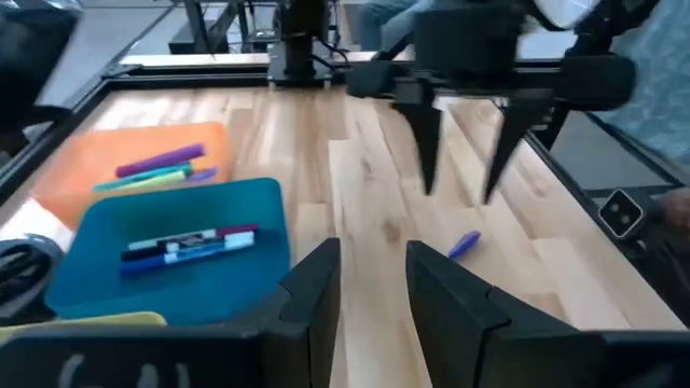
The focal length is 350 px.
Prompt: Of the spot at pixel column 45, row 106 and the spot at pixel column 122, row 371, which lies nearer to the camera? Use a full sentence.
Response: Comparing the spot at pixel column 45, row 106 with the spot at pixel column 122, row 371, the nearer to the camera is the spot at pixel column 122, row 371.

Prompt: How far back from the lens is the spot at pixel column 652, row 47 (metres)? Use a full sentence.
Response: From the viewpoint of this photo, the spot at pixel column 652, row 47 is 2.164 meters away.

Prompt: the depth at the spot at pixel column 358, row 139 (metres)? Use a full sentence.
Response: Along the camera's viewing axis, the spot at pixel column 358, row 139 is 0.558 meters out.

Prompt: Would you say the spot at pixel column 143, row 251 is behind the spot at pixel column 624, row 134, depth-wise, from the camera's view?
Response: Nope.

